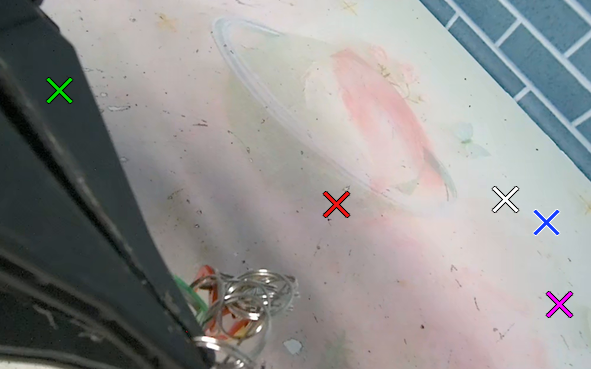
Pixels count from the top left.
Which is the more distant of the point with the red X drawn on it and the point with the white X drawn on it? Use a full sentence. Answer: In terms of distance to the camera, between the point with the red X drawn on it and the point with the white X drawn on it the larger belongs to the point with the white X drawn on it.
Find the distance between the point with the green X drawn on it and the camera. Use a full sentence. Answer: The depth of the point with the green X drawn on it is 0.067 m.
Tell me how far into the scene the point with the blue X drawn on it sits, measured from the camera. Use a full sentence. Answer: Looking through the camera, the point with the blue X drawn on it is about 0.421 m away.
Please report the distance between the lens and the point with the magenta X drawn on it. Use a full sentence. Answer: The point with the magenta X drawn on it appears at a camera distance of 0.373 m.
